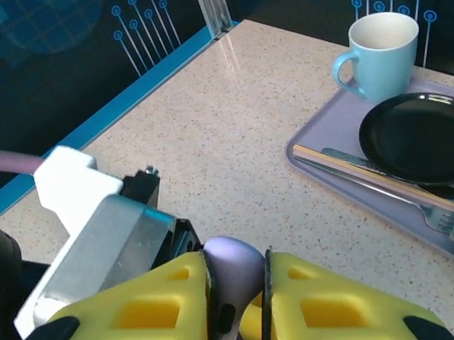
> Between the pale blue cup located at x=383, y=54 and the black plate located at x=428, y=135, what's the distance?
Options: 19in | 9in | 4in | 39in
4in
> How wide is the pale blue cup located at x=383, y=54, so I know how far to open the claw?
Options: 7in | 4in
4in
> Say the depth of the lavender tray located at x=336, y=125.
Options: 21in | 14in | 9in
21in
